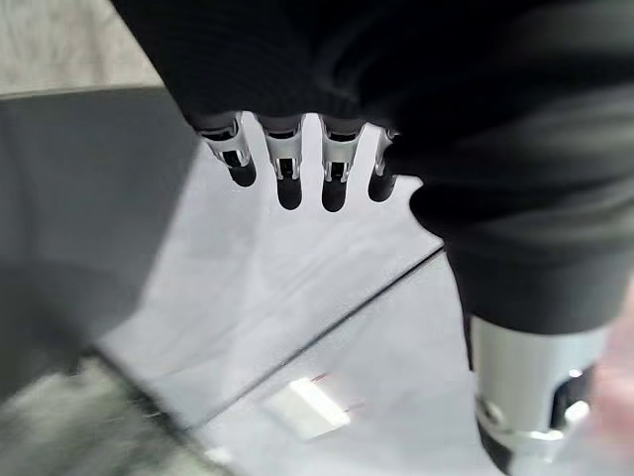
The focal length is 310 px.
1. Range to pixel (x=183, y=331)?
about 0.532 m
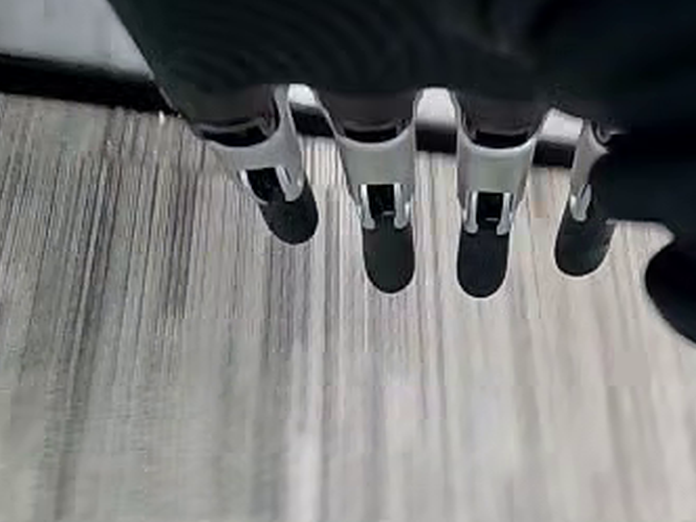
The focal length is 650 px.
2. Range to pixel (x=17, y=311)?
about 0.713 m
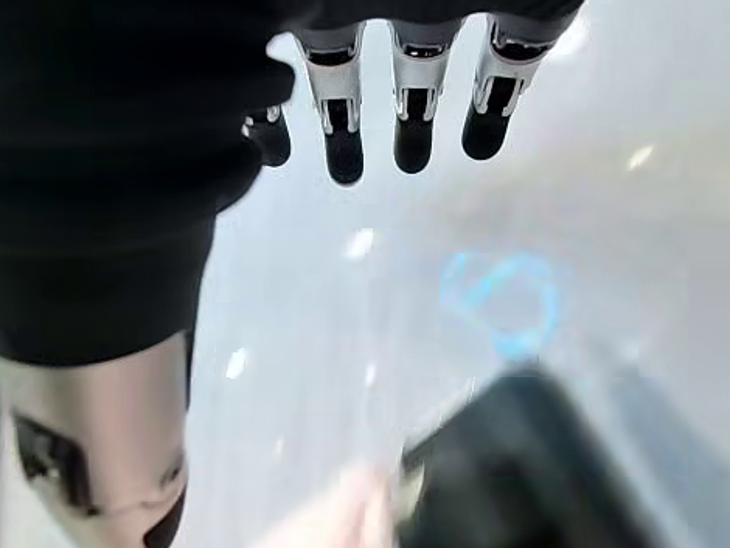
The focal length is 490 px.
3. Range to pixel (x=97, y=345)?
about 0.067 m
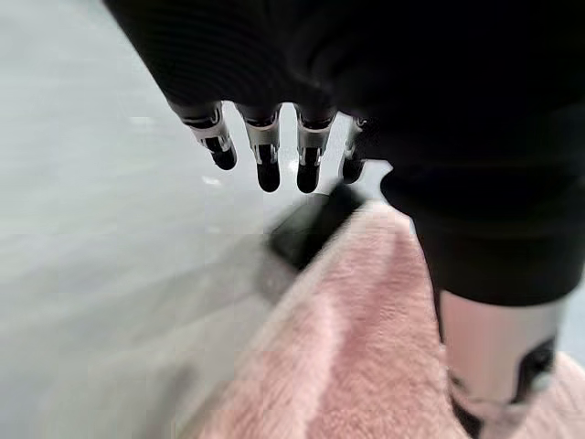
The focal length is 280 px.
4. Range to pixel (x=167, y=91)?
about 0.088 m
